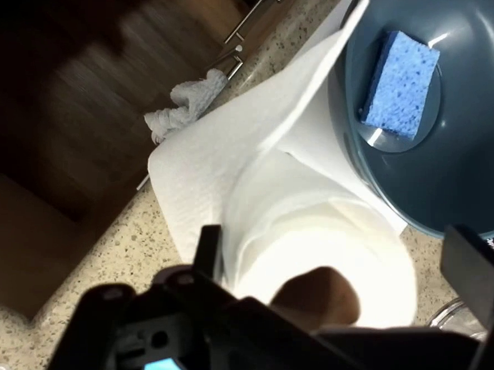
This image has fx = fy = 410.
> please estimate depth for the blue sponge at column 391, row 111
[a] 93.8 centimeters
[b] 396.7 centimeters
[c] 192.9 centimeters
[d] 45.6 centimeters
d
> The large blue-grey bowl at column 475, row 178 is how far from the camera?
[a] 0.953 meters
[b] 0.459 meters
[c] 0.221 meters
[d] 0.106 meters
b
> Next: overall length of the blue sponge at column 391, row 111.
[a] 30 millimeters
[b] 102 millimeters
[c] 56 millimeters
b
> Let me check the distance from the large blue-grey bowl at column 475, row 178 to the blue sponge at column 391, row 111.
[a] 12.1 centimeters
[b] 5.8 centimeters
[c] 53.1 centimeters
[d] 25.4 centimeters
a
